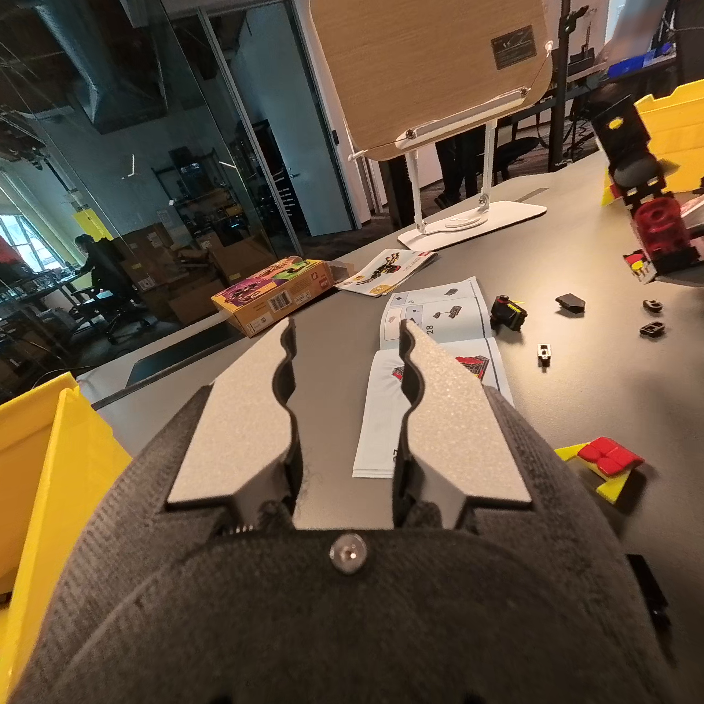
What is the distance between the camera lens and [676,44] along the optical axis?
4.668ft

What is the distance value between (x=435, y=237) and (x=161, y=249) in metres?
3.787

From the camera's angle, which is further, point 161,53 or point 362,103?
point 161,53

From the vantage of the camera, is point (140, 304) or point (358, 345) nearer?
point (358, 345)

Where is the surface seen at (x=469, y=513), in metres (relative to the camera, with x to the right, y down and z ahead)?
(0.025, 0.034, 0.062)

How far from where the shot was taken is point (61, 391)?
0.191 metres

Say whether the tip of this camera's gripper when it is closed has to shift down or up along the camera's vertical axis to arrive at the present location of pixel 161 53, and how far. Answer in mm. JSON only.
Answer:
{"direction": "up", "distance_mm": 3158}

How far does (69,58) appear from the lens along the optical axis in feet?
11.563

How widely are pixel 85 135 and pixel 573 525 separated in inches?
243.94

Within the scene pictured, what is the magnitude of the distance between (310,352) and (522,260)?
0.946 feet

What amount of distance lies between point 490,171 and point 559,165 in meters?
0.503

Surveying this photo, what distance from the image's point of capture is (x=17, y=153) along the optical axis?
3.916 m

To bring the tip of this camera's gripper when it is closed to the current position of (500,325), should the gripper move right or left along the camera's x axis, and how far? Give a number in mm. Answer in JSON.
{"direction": "right", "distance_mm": 139}

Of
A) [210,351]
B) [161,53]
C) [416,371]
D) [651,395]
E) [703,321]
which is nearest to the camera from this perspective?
[416,371]

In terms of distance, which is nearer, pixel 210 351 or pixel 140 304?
pixel 210 351

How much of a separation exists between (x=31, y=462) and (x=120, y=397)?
0.198 m

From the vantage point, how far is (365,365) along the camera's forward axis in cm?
28.7

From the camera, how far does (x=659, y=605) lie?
108 millimetres

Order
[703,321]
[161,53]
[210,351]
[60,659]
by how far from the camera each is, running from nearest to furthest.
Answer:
[60,659], [703,321], [210,351], [161,53]

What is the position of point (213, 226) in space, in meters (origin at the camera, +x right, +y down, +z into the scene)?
(-1.929, -1.759, 4.126)

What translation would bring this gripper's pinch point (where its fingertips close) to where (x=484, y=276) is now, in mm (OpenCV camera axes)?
(164, -79, 213)

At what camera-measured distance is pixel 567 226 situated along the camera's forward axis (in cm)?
41.4

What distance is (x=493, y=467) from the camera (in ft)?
0.225

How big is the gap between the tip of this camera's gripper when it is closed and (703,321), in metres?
0.256

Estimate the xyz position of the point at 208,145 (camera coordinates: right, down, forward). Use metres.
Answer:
(-1.955, -2.820, 4.023)

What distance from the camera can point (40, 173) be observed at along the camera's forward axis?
4.050m

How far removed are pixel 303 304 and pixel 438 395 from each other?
40.2cm
